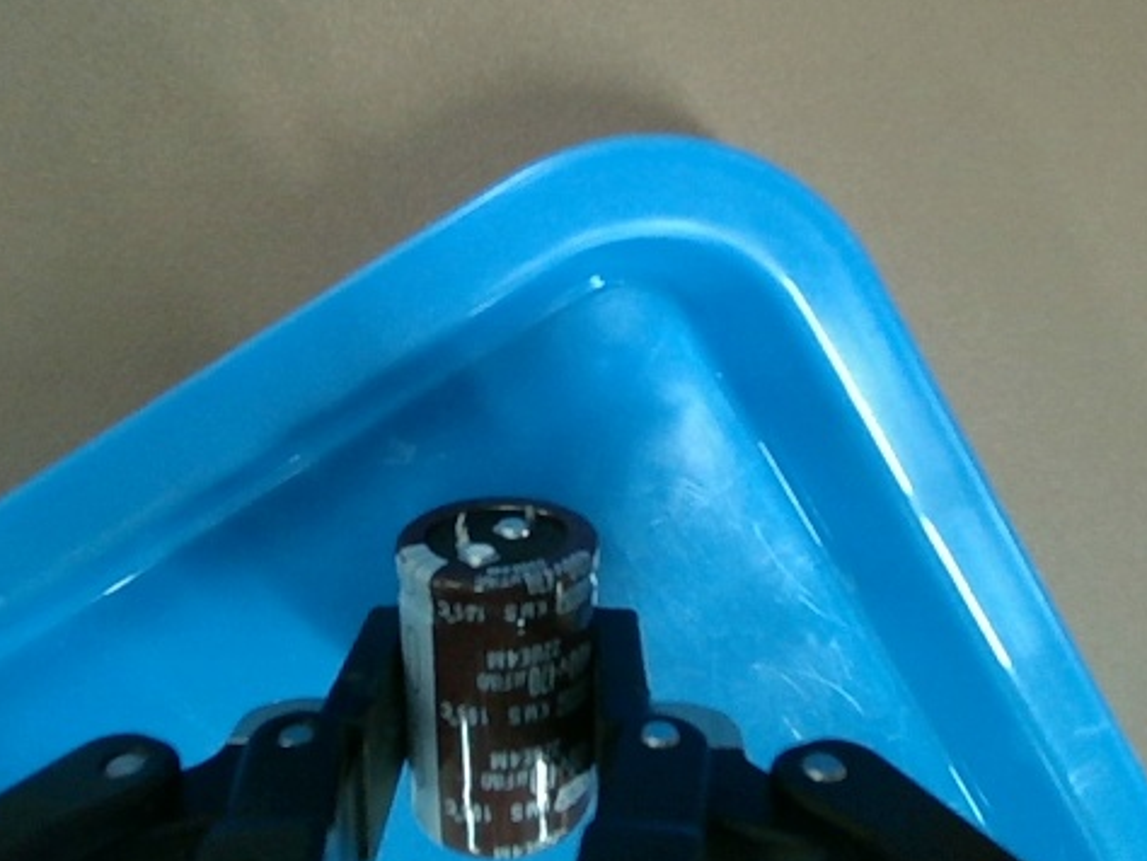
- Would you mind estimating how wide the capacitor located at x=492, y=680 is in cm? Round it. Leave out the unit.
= 3
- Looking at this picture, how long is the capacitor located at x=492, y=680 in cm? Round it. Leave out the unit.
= 5
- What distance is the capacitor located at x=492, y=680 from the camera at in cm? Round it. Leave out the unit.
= 13
